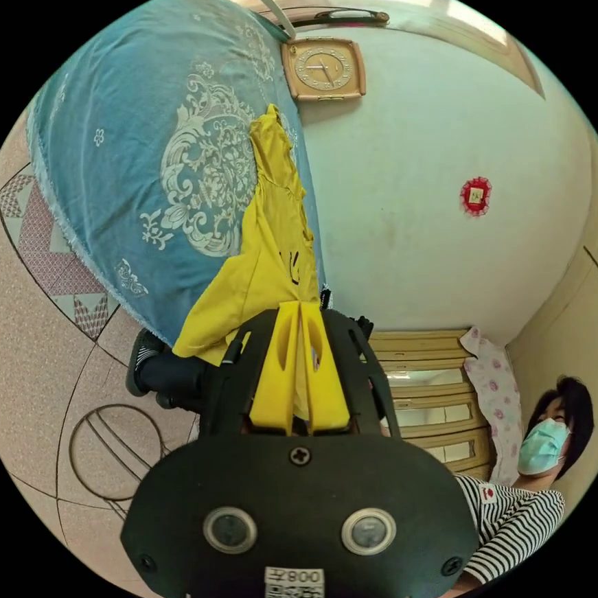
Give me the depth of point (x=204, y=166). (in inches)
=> Point (x=204, y=166) is at a depth of 11.2 in.
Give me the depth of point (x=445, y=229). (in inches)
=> Point (x=445, y=229) is at a depth of 52.2 in.
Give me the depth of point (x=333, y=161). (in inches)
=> Point (x=333, y=161) is at a depth of 45.5 in.
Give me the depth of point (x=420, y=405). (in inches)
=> Point (x=420, y=405) is at a depth of 70.4 in.
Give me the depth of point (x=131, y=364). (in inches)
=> Point (x=131, y=364) is at a depth of 24.5 in.
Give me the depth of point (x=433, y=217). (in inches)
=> Point (x=433, y=217) is at a depth of 50.6 in.
